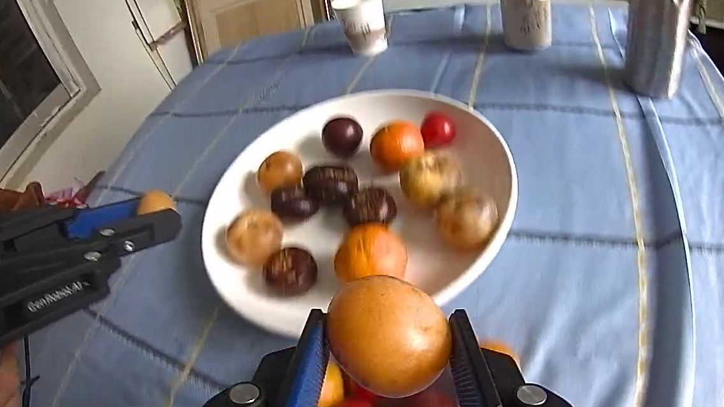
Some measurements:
Query: Which one's nearer, the small orange fruit at (396, 142) or the large orange fruit at (389, 334)?
Result: large orange fruit
Query: I want to know how far the small orange fruit at (396, 142) is from the large orange fruit at (389, 334). I need it in inches. Just the number.
Result: 9.1
Query: How much jaw opening does the large orange fruit at (389, 334) require? I need it in inches. Just the number.
Result: 1.5
